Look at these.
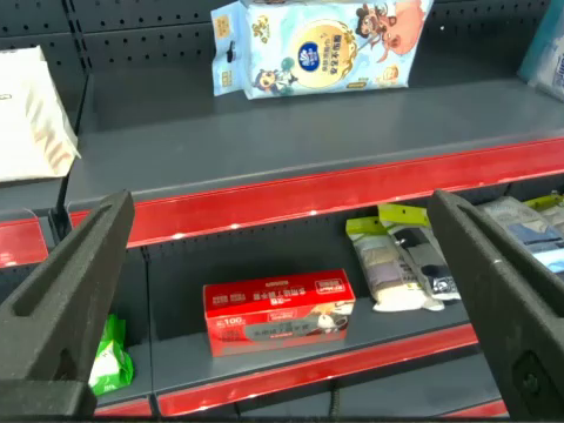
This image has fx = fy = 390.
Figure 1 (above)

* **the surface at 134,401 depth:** 61.6 cm.
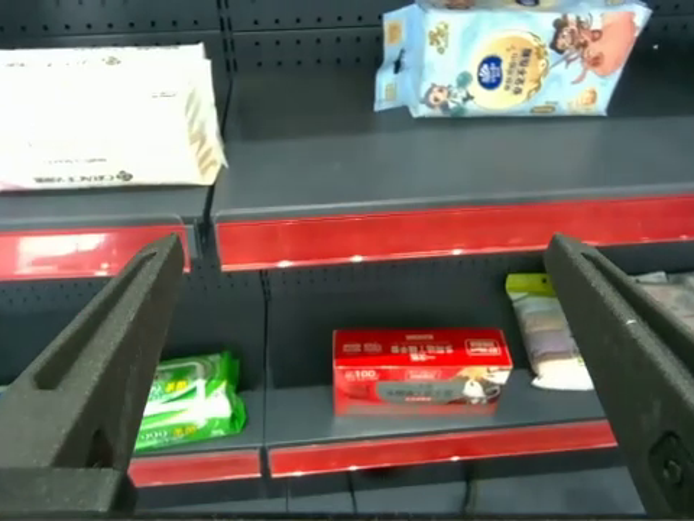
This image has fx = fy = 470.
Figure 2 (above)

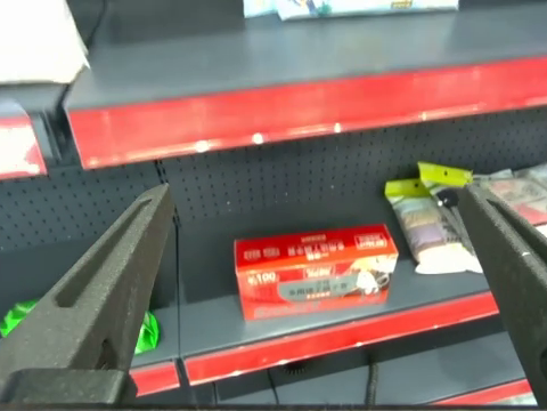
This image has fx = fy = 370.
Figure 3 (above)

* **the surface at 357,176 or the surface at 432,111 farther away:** The surface at 357,176.
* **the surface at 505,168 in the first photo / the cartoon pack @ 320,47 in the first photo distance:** 24.2 cm.
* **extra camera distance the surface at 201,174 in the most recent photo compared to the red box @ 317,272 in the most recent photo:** 18.6 cm.
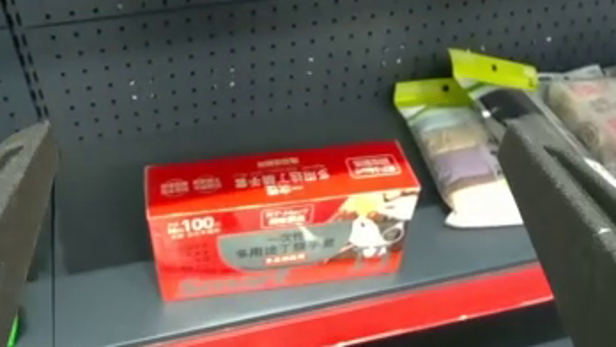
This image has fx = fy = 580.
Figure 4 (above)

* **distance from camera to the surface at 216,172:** 52.1 cm.
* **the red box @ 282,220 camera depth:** 51.1 cm.
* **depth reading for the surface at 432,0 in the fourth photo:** 72.8 cm.
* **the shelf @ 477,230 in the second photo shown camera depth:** 40.7 cm.
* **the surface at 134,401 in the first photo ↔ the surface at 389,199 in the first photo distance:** 52.6 cm.
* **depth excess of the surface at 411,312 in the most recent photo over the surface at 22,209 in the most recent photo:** 49.5 cm.
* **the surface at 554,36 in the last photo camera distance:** 81.7 cm.
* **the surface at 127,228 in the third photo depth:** 10.7 cm.
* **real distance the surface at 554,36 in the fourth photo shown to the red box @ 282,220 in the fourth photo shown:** 51.6 cm.
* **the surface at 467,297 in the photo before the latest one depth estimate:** 62.0 cm.
